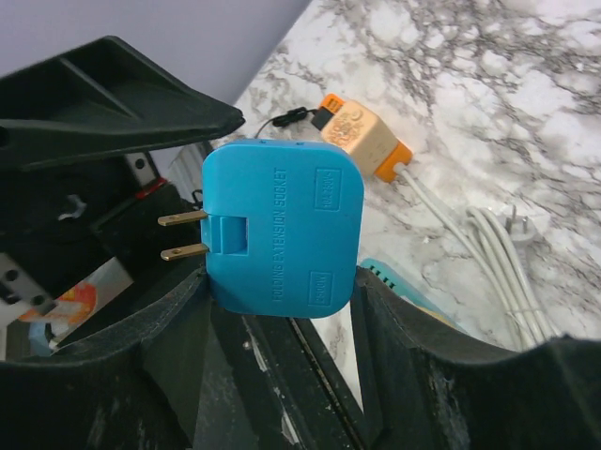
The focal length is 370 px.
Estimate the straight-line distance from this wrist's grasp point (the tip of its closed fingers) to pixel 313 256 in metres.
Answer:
0.024

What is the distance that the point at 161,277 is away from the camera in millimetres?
207

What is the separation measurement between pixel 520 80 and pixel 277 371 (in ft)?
1.472

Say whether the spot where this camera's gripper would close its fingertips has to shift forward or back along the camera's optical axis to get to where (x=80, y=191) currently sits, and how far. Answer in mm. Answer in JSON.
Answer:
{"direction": "forward", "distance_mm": 34}

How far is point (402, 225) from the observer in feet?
1.406

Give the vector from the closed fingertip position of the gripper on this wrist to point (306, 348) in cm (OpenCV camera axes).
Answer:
(1.0, 13.6, 32.3)

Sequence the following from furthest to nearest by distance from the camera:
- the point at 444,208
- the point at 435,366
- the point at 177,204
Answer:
the point at 444,208 → the point at 177,204 → the point at 435,366

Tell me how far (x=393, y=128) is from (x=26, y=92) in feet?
1.338

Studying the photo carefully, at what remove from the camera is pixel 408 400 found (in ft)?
0.239

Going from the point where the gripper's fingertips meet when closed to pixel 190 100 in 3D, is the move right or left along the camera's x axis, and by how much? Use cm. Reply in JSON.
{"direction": "left", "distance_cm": 3.7}

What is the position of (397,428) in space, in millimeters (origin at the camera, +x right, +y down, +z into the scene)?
(21, 45, 82)

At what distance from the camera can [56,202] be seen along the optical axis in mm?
172

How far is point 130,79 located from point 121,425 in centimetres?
13.9

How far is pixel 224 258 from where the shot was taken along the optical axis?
13.1cm

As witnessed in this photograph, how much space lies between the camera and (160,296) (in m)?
0.197

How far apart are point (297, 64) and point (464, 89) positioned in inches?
12.32

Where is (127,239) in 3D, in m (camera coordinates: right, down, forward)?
(-0.096, 0.007, 0.200)

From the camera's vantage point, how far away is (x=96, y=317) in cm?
19.4

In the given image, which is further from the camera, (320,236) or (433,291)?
(433,291)

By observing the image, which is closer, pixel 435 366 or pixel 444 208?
pixel 435 366

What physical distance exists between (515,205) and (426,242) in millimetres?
94

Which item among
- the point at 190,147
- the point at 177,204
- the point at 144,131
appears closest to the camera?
the point at 144,131

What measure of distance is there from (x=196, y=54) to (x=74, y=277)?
607 mm

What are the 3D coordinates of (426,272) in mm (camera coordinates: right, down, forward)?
(133, 48, 396)

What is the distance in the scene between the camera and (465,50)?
43.7 centimetres

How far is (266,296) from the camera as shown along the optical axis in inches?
5.31
